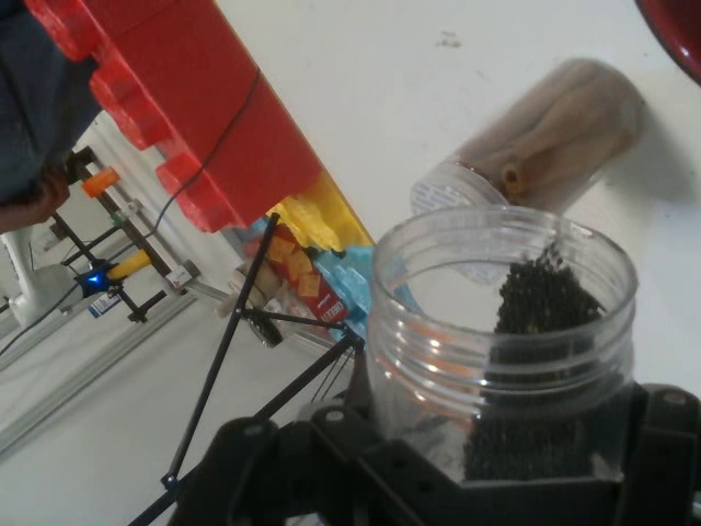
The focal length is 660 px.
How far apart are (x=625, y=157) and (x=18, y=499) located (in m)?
2.349

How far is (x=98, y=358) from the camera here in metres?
2.600

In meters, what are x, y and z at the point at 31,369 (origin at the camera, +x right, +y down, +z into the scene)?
(-1.462, 0.492, 3.025)

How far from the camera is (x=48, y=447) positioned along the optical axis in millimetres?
2359

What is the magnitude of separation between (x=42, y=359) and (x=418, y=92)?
9.787ft

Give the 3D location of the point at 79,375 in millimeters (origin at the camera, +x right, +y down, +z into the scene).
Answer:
(-1066, 443, 2589)

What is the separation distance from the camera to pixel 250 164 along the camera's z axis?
3.011 feet

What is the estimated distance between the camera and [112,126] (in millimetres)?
1542

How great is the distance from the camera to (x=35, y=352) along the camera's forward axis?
125.10 inches

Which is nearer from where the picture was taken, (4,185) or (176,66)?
(176,66)

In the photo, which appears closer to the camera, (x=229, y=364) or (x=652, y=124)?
(x=652, y=124)

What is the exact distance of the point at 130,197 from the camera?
2.019m

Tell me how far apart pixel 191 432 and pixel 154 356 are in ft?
4.874

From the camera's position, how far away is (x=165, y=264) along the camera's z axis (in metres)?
2.150

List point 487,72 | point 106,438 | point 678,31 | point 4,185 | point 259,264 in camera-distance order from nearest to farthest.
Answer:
point 678,31, point 487,72, point 4,185, point 259,264, point 106,438

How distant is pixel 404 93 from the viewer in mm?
512

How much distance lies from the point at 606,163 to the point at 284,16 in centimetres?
33.6
